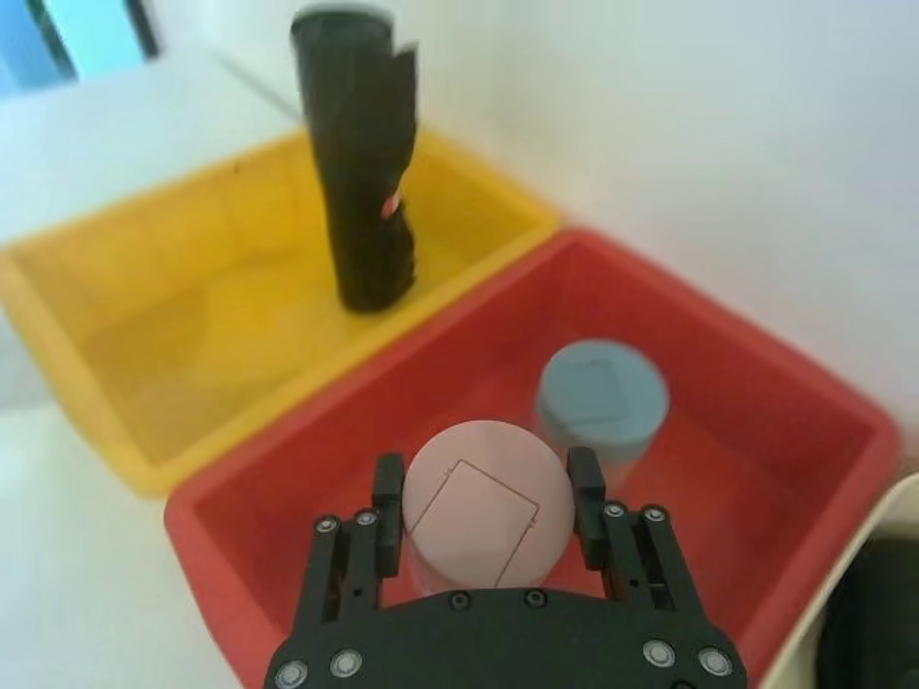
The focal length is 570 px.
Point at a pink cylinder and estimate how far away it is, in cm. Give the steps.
Pixel: (474, 508)
Endpoints: (402, 504), (573, 504)
Apparent span = 573 - 402 = 171 px
True span ≈ 4.7 cm
Depth = focal length · true span / apparent span = 570 · 4.7 / 171 = 15.7 cm
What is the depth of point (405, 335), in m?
0.317
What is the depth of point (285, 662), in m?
0.104
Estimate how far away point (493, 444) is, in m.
0.161
